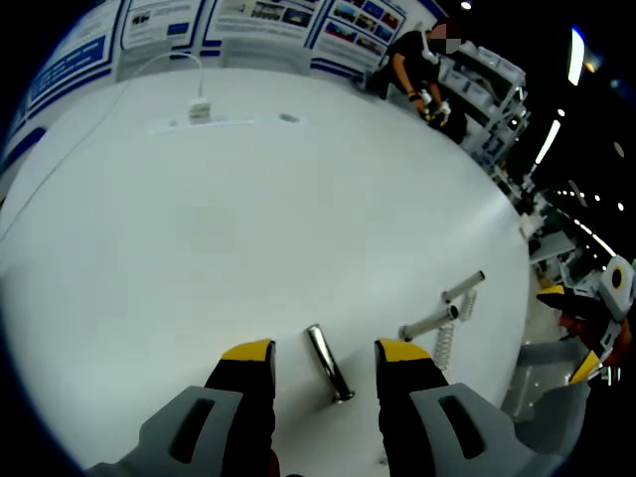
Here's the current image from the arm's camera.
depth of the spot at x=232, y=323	13 cm.
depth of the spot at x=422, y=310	19 cm.
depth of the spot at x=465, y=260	28 cm.
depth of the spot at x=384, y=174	34 cm.
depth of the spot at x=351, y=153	34 cm.
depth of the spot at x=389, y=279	20 cm.
